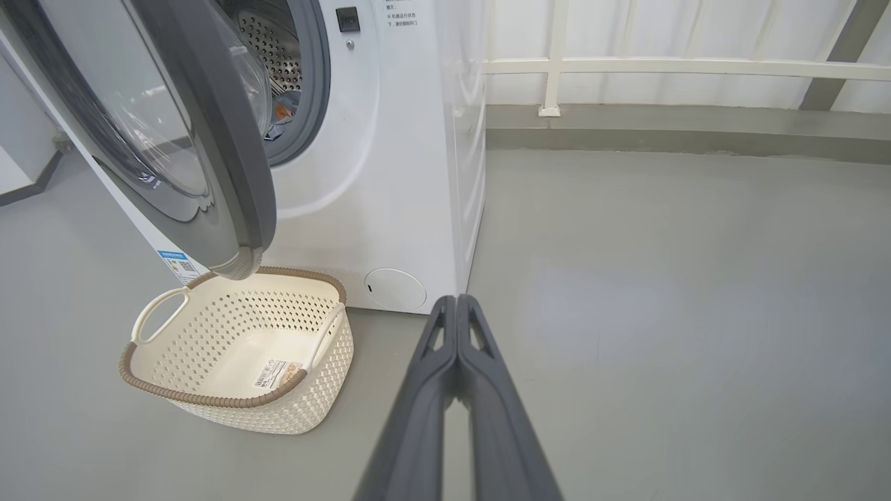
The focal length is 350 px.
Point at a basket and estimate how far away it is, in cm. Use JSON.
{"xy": [209, 401], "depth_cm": 37.2}
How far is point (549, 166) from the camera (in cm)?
103.7
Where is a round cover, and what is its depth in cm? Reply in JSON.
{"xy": [396, 288], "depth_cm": 55.8}
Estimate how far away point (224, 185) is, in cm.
23.7
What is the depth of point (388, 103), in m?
0.364
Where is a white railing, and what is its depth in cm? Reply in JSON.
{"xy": [668, 67], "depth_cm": 100.3}
